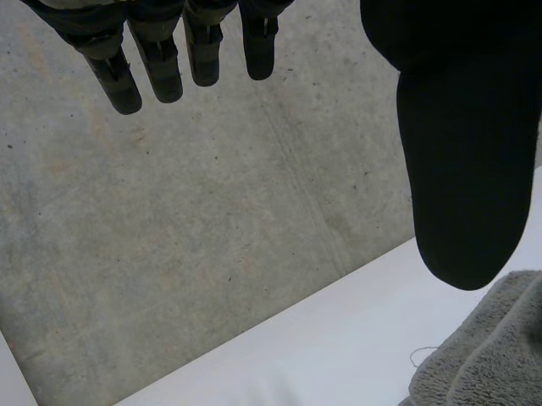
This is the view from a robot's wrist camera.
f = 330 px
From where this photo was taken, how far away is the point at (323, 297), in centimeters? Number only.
61.2
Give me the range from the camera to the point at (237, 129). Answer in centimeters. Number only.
64.2
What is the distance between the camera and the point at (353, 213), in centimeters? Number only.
68.4
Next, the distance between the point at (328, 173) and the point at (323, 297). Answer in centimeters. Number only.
24.4
